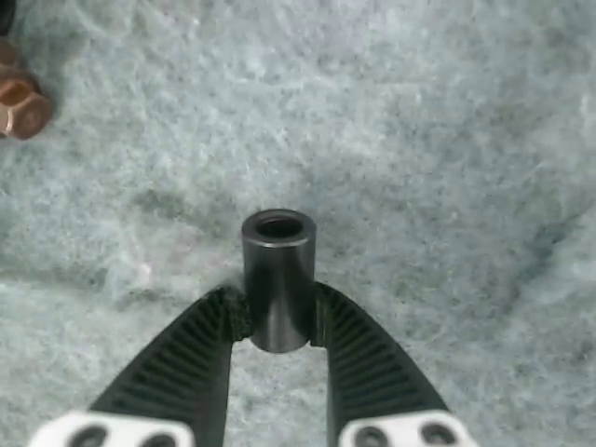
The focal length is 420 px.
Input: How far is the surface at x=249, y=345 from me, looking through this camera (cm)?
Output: Approx. 13.8 cm
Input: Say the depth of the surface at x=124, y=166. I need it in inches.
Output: Approx. 5.1 in
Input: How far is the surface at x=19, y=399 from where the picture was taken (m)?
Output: Approx. 0.142 m
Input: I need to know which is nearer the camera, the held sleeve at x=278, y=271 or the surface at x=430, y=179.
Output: The held sleeve at x=278, y=271
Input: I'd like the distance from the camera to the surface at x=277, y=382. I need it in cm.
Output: Approx. 13.9 cm
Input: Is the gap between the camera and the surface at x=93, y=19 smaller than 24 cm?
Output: Yes
